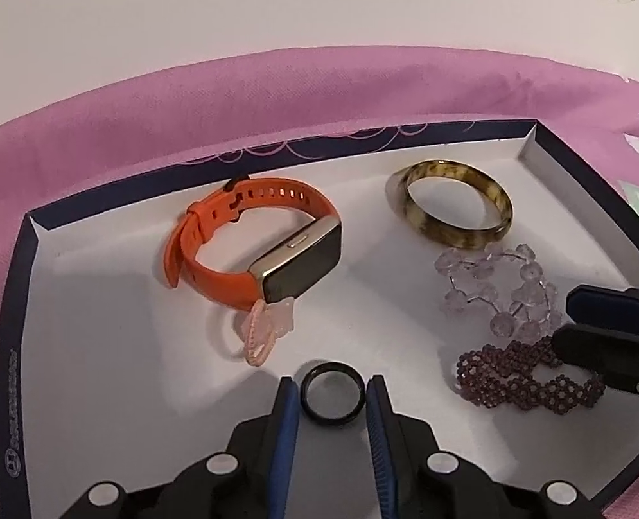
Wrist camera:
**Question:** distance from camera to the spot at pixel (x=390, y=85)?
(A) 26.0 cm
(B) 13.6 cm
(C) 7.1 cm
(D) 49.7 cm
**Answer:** A

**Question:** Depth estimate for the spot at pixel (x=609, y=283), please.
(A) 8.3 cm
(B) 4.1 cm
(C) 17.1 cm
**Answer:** C

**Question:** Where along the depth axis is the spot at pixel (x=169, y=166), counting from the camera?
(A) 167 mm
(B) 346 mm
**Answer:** A

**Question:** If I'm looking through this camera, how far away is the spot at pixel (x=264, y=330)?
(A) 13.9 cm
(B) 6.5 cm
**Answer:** A

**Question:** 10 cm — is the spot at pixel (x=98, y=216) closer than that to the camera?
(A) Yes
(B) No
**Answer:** B

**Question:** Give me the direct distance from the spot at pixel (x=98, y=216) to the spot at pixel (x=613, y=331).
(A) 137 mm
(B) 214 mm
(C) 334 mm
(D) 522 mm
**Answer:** B

